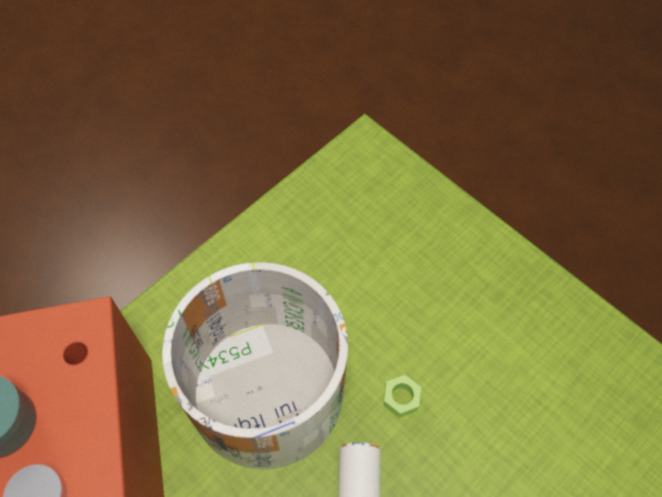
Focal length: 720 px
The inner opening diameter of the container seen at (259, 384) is 68mm.
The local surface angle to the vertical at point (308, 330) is 2 deg.
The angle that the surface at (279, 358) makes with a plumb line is 90 deg.
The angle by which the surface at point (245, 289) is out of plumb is 0 deg.
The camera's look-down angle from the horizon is 61 deg.
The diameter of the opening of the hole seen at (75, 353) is 9mm.
